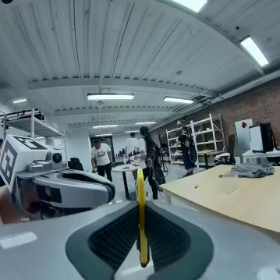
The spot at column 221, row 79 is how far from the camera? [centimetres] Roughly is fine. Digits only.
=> 304
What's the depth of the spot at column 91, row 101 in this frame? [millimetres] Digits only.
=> 3858
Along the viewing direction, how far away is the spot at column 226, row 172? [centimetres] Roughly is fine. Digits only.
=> 107
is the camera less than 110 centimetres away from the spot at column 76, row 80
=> nope
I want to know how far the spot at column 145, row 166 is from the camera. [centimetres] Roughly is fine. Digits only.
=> 229
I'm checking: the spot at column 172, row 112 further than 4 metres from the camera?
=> yep
